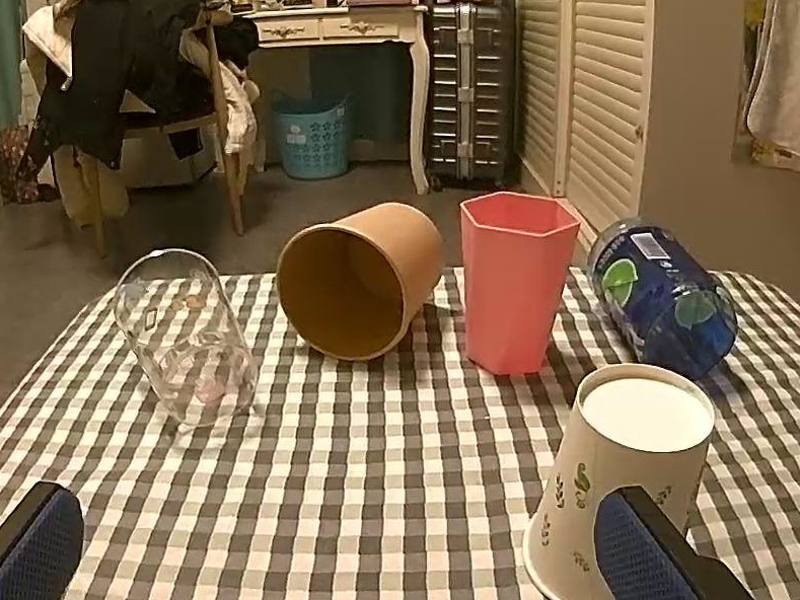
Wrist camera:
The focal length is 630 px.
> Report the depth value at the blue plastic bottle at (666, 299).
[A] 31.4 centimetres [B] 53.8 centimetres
[A] 31.4 centimetres
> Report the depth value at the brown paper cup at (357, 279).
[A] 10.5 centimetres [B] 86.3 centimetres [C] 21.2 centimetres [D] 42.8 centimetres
[D] 42.8 centimetres
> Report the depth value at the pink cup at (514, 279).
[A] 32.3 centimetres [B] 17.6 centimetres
[A] 32.3 centimetres
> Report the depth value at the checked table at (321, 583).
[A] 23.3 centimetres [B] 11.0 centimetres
[A] 23.3 centimetres
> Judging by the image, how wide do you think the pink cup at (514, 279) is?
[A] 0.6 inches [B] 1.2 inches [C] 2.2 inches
[C] 2.2 inches
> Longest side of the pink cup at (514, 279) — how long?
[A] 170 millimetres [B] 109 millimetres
[B] 109 millimetres
